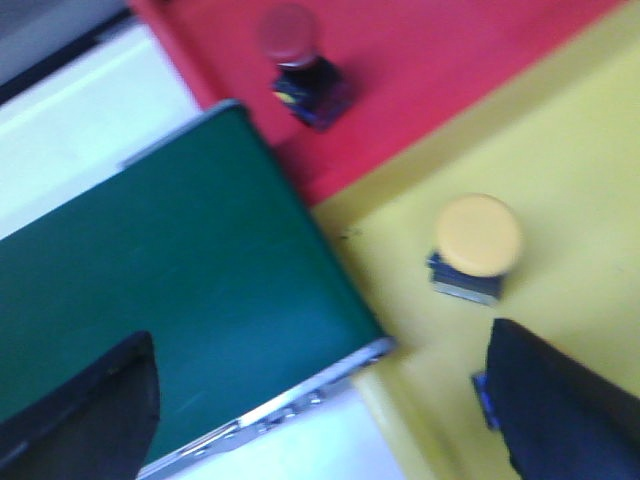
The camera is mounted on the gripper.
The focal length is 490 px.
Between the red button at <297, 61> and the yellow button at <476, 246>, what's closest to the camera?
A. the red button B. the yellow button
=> B
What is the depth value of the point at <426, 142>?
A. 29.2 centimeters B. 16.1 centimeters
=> A
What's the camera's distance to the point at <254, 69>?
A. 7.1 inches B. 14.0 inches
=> B
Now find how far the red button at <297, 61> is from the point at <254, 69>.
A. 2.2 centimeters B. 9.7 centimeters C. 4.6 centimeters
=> B
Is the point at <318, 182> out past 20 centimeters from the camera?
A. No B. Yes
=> B
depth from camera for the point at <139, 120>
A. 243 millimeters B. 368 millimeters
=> B
